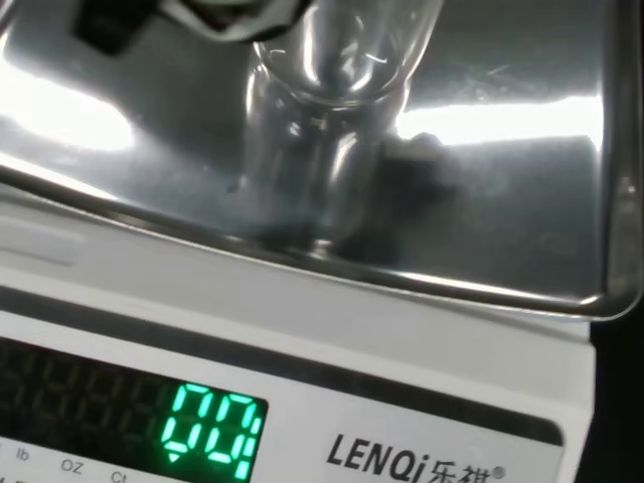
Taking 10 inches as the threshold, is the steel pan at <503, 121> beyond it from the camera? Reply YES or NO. NO
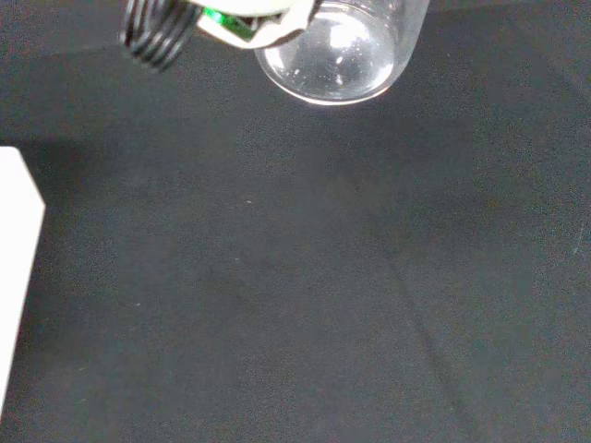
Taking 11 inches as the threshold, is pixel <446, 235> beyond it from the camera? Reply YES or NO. YES
